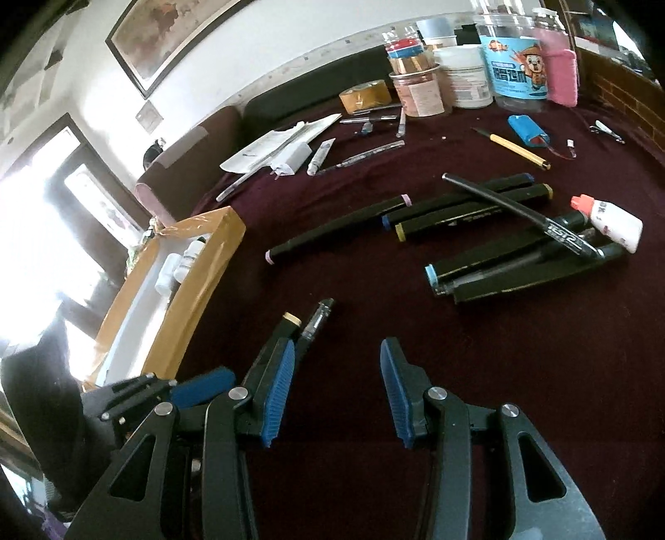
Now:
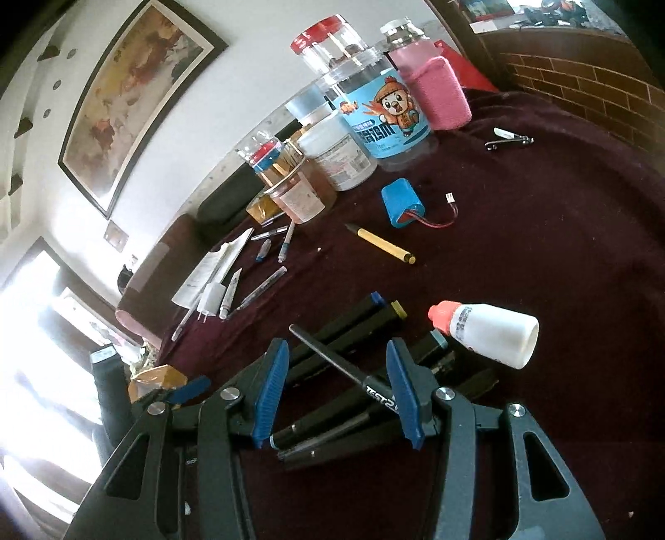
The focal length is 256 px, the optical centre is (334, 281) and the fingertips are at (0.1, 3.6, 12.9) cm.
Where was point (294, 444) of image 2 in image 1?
[459, 278]
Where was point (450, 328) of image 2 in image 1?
[592, 211]
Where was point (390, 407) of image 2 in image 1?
[571, 245]
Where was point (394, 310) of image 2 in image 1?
[546, 188]
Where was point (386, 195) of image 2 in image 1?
[513, 121]
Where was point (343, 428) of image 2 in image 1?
[515, 265]
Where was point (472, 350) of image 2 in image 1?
[606, 230]
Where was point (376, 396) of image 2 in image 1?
[557, 233]
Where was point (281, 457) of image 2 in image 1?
[444, 290]
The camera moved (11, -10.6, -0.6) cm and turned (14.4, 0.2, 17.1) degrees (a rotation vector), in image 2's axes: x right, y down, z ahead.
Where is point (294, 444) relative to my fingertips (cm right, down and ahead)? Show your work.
In image 1: (459, 278)
Lens distortion: too large to triangulate
Estimated depth ≈ 15.6 cm
Right of the camera ≈ -2.9 cm
Down from the camera ≈ 11.8 cm
Offset = (right, down, depth) − fingertips = (-2.9, 11.8, 15.6) − (0.1, 3.6, 12.9) = (-3.0, 8.2, 2.7) cm
Between the fingers? no
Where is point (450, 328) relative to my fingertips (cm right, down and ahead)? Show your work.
In image 1: (592, 211)
Lens distortion: too large to triangulate
Estimated depth ≈ 13.4 cm
Right of the camera ≈ 6.6 cm
Down from the camera ≈ 2.7 cm
Offset = (right, down, depth) − fingertips = (6.6, 2.7, 13.4) − (0.1, 3.6, 12.9) = (6.5, -0.9, 0.5) cm
Between the fingers? no
